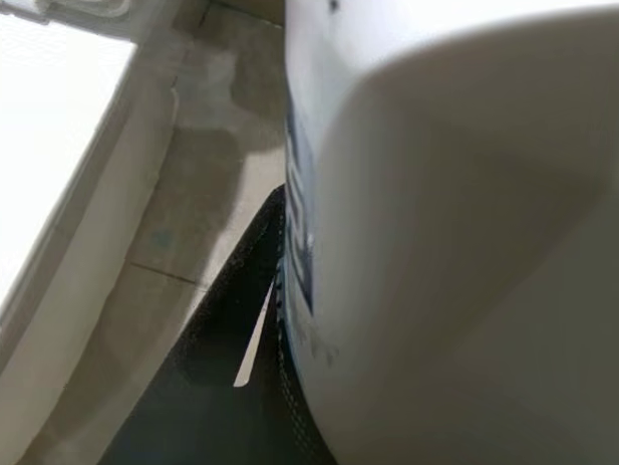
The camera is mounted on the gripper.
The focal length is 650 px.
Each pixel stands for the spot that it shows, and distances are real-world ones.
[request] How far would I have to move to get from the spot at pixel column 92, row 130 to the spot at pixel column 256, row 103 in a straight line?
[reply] approx 54.8 centimeters
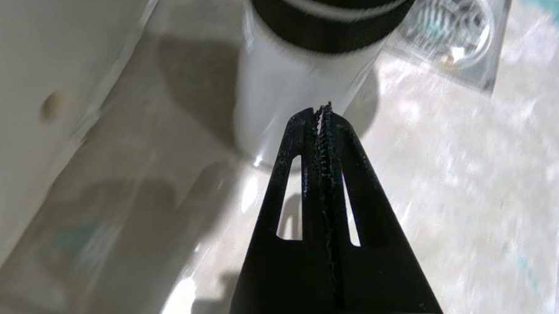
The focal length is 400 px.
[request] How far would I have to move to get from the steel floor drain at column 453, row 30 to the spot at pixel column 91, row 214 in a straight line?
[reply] approx 29.8 centimeters
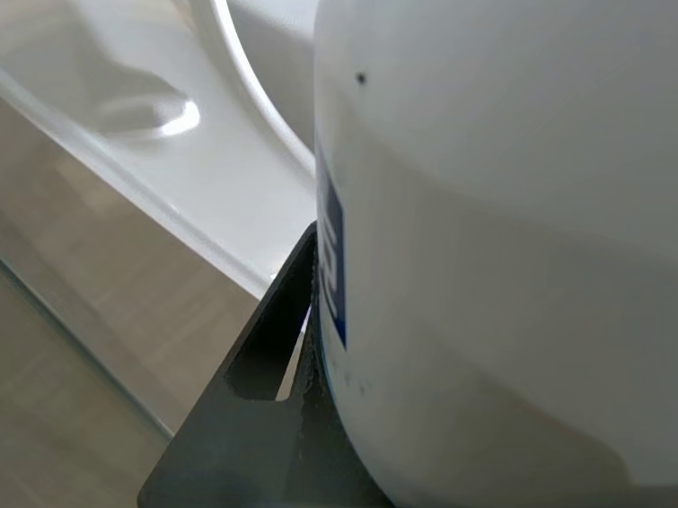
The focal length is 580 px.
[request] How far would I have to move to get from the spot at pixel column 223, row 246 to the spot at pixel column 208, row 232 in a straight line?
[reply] approx 0.8 centimeters
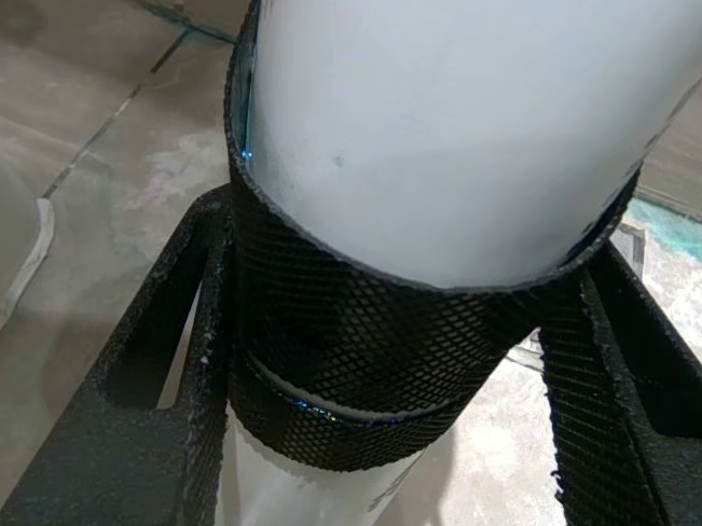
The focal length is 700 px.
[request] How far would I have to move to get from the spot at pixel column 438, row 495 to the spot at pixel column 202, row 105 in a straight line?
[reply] approx 22.8 centimeters
